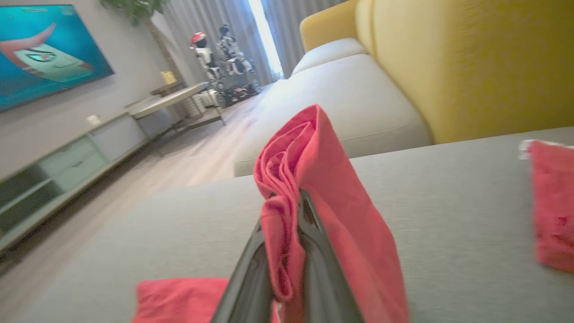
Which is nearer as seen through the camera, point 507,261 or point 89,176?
point 507,261

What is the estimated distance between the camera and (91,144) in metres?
1.904

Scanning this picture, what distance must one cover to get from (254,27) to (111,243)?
12.094ft

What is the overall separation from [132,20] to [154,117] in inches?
53.78

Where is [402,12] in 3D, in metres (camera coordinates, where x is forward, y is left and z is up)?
(0.647, -0.346, 0.503)

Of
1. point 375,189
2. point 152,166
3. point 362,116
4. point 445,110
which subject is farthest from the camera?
point 152,166

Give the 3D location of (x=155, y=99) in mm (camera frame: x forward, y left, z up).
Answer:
(2565, 1542, 939)

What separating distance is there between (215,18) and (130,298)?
4007 millimetres

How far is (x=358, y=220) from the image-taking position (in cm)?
13.2

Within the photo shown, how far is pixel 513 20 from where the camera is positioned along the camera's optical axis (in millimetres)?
329

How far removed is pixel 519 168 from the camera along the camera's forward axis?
0.259 metres

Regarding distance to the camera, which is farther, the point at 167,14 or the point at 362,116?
the point at 167,14

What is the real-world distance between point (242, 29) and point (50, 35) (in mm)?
2259

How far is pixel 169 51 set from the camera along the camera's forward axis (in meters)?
3.155

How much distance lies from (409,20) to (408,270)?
68.2cm

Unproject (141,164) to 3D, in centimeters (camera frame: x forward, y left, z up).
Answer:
(225.8, 150.8, 15.4)

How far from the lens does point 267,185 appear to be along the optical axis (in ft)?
0.338

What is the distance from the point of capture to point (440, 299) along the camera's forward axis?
0.179 metres

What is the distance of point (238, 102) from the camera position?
3234 millimetres

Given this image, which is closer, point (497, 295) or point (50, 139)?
point (497, 295)

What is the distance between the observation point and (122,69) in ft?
8.385

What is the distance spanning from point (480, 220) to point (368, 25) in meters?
1.601

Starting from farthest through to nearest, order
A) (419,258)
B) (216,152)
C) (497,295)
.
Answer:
(216,152) → (419,258) → (497,295)
